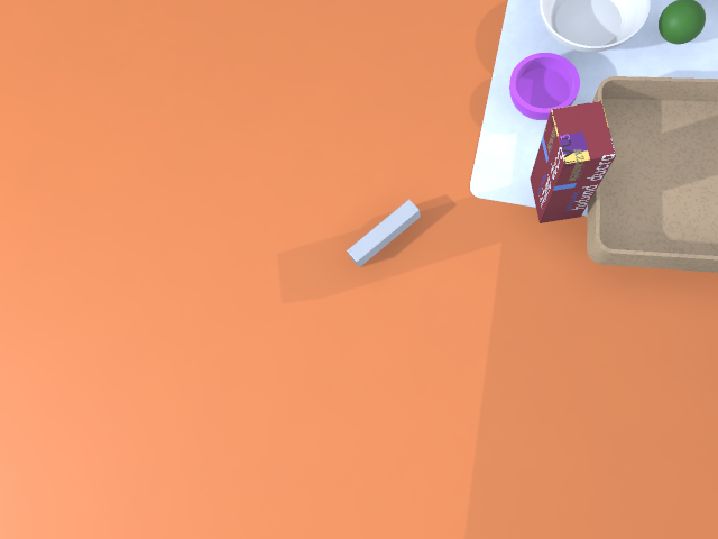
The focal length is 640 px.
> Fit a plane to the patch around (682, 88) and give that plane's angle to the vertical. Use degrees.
0
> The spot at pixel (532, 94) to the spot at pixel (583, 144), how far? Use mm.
170
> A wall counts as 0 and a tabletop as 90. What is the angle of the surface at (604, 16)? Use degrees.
90
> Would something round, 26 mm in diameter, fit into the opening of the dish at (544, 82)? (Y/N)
Y.
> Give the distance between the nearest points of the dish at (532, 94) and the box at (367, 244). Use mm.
137
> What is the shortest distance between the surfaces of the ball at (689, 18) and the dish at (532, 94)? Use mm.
88
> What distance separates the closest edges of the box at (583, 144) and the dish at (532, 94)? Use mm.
53
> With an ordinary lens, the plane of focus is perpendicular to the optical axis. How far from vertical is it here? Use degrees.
73
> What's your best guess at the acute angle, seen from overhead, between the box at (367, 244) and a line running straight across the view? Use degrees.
39
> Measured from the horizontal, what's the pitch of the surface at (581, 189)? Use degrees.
90
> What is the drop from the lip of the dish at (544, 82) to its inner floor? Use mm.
16
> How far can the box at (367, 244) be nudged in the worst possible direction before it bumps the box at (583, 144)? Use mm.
106
